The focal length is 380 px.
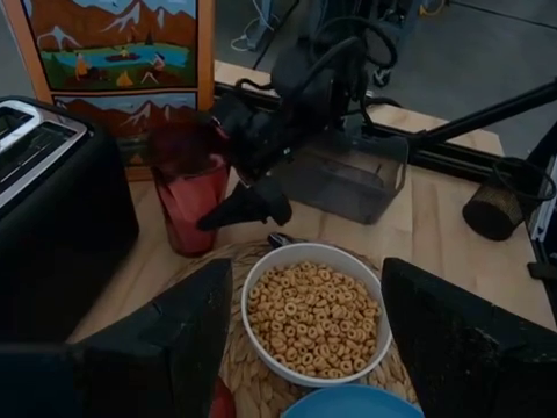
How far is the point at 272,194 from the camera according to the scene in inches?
15.31

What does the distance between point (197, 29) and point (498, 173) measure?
1.660 feet

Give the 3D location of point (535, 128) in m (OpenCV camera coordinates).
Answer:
(1.722, -0.540, 2.491)

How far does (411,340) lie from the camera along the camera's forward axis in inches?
3.48

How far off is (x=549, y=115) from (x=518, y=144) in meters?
0.61

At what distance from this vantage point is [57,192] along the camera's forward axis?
30.9 centimetres

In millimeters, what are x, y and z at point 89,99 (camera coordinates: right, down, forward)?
(-222, -129, 441)

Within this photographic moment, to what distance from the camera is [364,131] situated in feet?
2.32

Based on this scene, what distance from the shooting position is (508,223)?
1.940ft

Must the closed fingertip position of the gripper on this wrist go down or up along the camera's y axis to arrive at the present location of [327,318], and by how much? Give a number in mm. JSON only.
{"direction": "down", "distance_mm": 86}

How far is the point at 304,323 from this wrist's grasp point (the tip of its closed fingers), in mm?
265

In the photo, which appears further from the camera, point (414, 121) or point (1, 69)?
point (1, 69)

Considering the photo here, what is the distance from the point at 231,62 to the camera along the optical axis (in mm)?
2585

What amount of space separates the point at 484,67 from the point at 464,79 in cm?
38.2

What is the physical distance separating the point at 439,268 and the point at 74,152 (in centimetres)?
47.7

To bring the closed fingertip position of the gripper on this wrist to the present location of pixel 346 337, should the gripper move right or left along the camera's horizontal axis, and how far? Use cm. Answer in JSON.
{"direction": "right", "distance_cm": 5.6}

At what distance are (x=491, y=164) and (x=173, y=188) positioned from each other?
59.3 centimetres

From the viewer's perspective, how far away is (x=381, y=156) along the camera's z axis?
2.051 feet

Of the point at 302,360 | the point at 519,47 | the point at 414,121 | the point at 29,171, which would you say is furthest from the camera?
the point at 519,47

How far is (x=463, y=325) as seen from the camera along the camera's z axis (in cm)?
6.9

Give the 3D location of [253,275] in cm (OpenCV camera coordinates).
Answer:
(-2.5, 6.8, 38.4)

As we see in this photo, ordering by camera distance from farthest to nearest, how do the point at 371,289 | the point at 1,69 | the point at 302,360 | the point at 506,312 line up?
the point at 1,69 > the point at 371,289 > the point at 302,360 > the point at 506,312

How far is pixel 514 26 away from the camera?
156.32 inches

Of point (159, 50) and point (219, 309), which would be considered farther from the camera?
point (159, 50)

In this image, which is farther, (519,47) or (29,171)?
(519,47)

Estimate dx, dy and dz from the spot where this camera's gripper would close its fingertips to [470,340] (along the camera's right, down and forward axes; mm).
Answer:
(24, 4, -43)

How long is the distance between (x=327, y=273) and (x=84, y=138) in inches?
10.81
